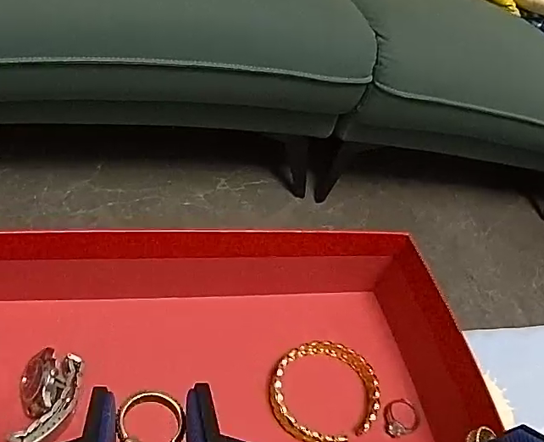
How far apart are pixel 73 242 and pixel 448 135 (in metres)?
0.800

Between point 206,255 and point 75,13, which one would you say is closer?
point 206,255

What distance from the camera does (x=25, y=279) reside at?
0.757ft

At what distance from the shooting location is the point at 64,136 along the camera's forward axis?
0.963m

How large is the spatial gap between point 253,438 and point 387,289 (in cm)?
12.1

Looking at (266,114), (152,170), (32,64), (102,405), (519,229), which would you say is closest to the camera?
(102,405)

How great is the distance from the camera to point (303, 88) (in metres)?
0.750

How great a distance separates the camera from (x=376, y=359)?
0.280m

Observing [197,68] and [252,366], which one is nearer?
[252,366]

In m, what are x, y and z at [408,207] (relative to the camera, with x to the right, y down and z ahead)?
(0.292, -0.032, 1.099)

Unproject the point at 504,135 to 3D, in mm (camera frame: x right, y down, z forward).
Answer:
(434, -162, 897)

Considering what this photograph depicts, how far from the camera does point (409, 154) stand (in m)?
1.257

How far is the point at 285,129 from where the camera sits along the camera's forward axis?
0.855 m

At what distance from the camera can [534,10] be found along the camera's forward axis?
1.100 m

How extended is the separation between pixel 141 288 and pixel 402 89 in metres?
0.645

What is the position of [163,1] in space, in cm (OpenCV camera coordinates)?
(-13.1, -29.6, 65.0)

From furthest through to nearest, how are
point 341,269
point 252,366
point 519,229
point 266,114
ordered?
point 519,229
point 266,114
point 341,269
point 252,366

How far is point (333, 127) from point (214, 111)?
0.740 ft

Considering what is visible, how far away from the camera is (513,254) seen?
1.108 metres

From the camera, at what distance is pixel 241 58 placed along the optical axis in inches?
27.09

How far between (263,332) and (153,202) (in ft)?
2.158

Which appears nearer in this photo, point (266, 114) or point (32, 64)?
point (32, 64)

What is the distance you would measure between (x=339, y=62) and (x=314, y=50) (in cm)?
4.3
